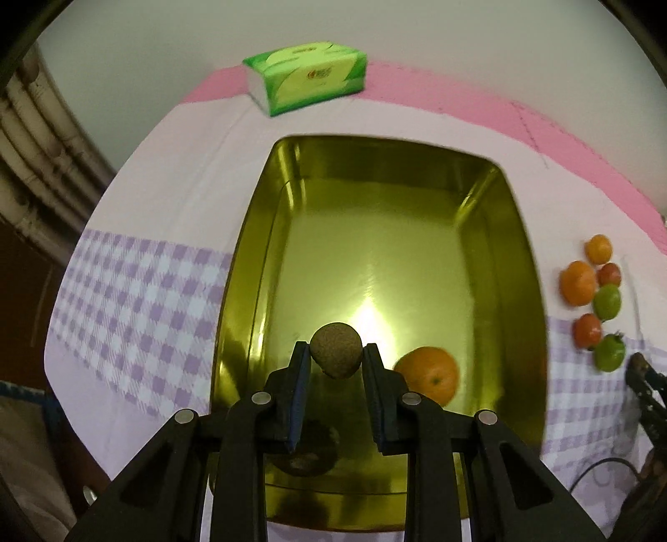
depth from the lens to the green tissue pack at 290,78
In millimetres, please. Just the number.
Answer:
211
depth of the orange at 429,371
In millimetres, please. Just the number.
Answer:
122
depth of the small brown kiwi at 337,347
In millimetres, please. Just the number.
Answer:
112
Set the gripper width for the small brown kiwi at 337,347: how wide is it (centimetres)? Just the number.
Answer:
2.3
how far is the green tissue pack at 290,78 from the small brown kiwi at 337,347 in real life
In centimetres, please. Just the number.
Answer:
27.4
